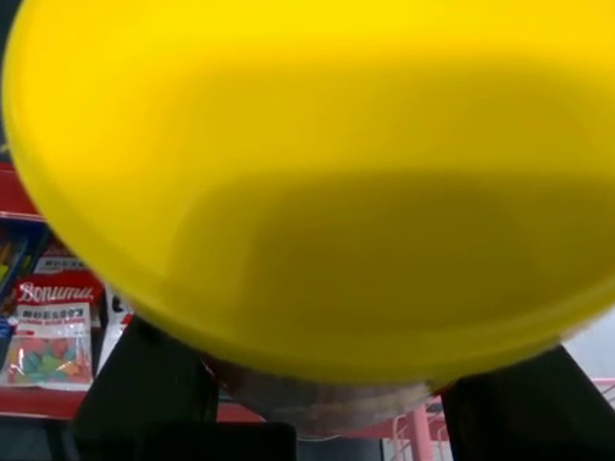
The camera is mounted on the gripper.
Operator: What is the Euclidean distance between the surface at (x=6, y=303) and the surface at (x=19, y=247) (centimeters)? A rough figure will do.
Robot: approx. 10 centimeters
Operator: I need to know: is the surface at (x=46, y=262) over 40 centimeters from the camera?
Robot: yep
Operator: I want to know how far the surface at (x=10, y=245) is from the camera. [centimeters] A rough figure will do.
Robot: approx. 72 centimeters
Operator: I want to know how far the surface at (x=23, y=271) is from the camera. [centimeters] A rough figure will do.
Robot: approx. 71 centimeters
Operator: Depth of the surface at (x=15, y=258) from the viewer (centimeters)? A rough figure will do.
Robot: approx. 71 centimeters
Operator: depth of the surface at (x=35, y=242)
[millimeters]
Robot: approx. 744 millimeters
